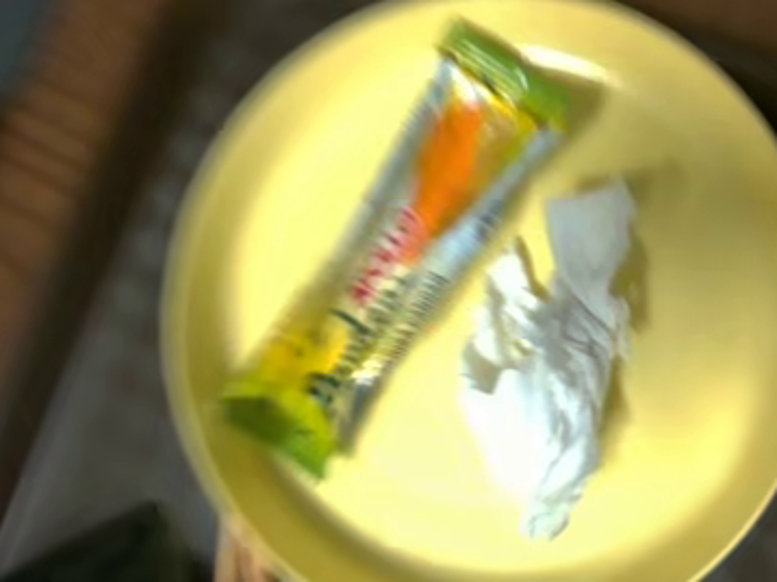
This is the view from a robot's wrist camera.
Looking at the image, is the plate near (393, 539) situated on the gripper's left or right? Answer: The answer is left.
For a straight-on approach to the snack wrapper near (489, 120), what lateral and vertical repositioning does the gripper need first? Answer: Move 2 millimeters left and 36 millimeters up.
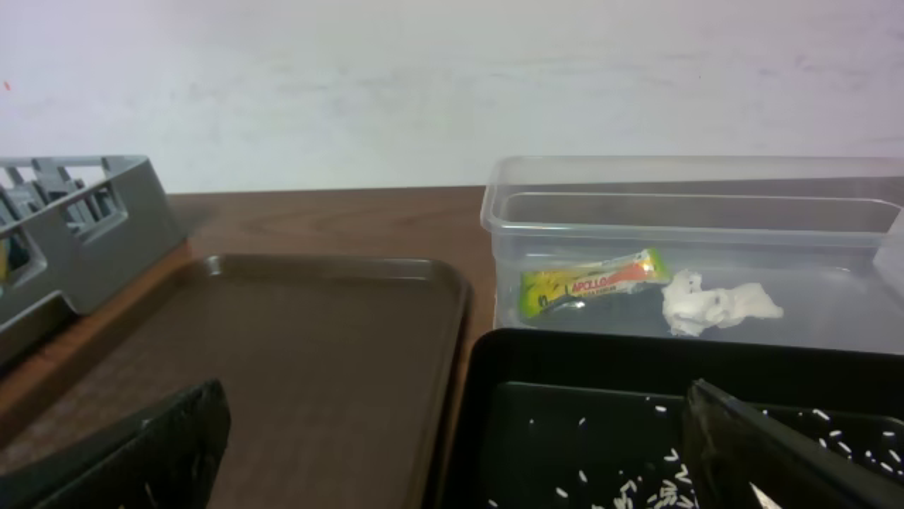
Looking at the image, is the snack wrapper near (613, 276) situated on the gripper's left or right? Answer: The answer is right.
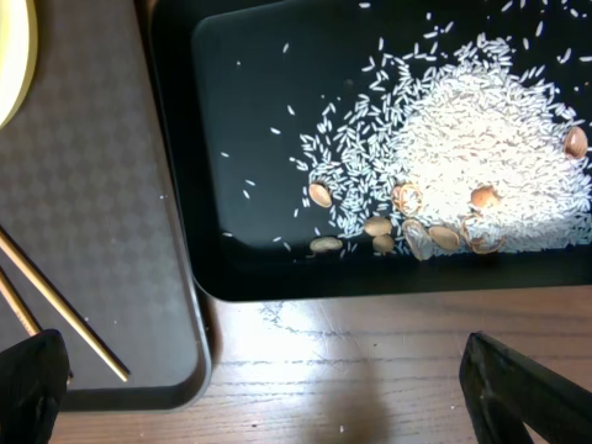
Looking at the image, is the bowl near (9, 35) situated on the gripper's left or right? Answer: The answer is left.
